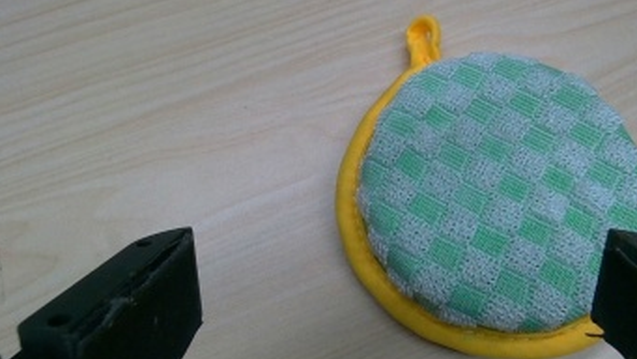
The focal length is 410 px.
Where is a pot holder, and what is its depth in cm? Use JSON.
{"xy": [503, 201], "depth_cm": 14.0}
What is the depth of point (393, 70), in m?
0.192
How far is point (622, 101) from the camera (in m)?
0.184
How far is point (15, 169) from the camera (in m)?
0.182
